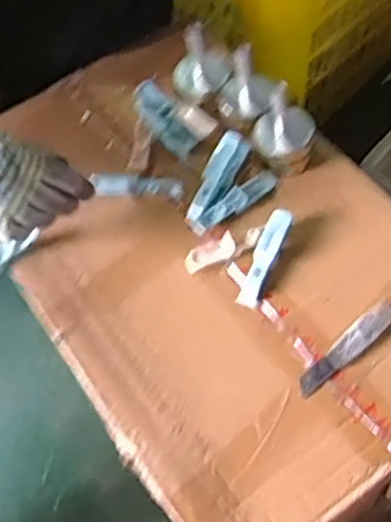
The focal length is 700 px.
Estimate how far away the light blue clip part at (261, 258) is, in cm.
70.5
